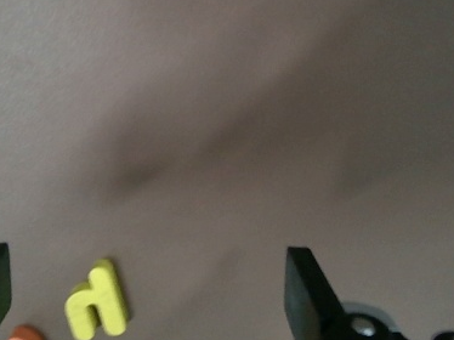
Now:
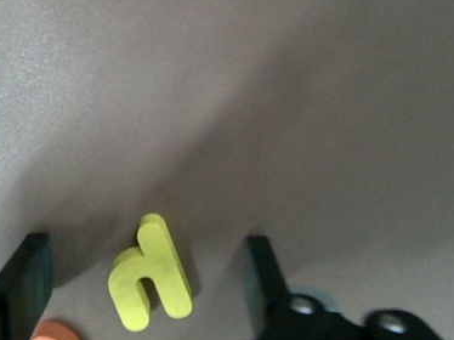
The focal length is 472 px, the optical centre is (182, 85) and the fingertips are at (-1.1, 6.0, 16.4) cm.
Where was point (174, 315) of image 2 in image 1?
[111, 333]
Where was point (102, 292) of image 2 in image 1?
[62, 309]
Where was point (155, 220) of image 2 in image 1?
[104, 264]
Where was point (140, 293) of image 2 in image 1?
[88, 315]
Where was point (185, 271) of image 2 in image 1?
[124, 302]
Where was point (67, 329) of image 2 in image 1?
[34, 333]
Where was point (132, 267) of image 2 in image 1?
[83, 296]
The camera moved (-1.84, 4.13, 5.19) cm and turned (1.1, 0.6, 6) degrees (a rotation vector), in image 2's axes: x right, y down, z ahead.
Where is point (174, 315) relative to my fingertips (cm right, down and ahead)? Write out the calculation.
Same point in image 1: (111, 333)
Lens distortion: small
Without the rotation = (111, 333) rotated by (-1.1, -0.6, -6) degrees = (132, 351)
Disparity in x = 132 - 174 = -42 px
Pixels from centre = 132 - 182 = -50 px
Depth = (focal length · move right - pixels from centre · move ahead) / disparity = (472 · (-1.84) - (-50) · 5.19) / (-42) = (-868.48 - (-259.5)) / (-42) = -608.98 / (-42) = 14.5 cm
Right of the camera = (x - centre x) · depth / focal length = (174 - 182) · 14.5 / 472 = -0.2 cm
Down from the camera = (y - centre y) · depth / focal length = (315 - 85) · 14.5 / 472 = 7.1 cm
Offset = (right, down, depth) - fingertips = (-0.2, 7.1, 14.5) - (-1.1, 6.0, 16.4) = (0.9, 1.1, -1.9) cm
Would the fingertips close on that exact spot? yes
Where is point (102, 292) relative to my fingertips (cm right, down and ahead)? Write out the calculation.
Same point in image 1: (62, 309)
Lens distortion: small
Without the rotation = (62, 309) rotated by (-1.1, -0.6, -6) degrees = (80, 333)
Disparity in y = 333 - 292 = 41 px
Pixels from centre = 333 - 85 = 248 px
Depth = (focal length · move down - pixels from centre · move ahead) / disparity = (472 · 4.13 - 248 · 5.19) / 41 = (1949.36 - 1287.12) / 41 = 662.24 / 41 = 16.2 cm
Right of the camera = (x - centre x) · depth / focal length = (102 - 182) · 16.2 / 472 = -2.7 cm
Down from the camera = (y - centre y) · depth / focal length = (292 - 85) · 16.2 / 472 = 7.1 cm
Offset = (right, down, depth) - fingertips = (-2.7, 7.1, 16.2) - (-1.1, 6.0, 16.4) = (-1.6, 1.1, -0.2) cm
Would the fingertips close on that exact spot? maybe
